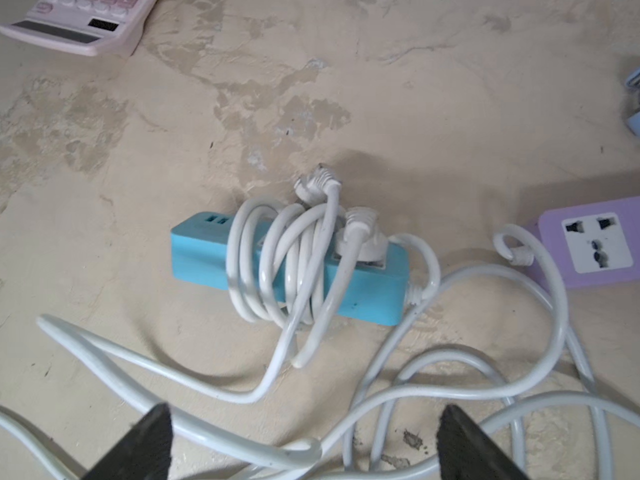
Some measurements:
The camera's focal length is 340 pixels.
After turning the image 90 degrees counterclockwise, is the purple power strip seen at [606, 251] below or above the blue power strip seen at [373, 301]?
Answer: Above
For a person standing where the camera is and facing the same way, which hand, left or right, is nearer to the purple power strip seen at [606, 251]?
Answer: Right
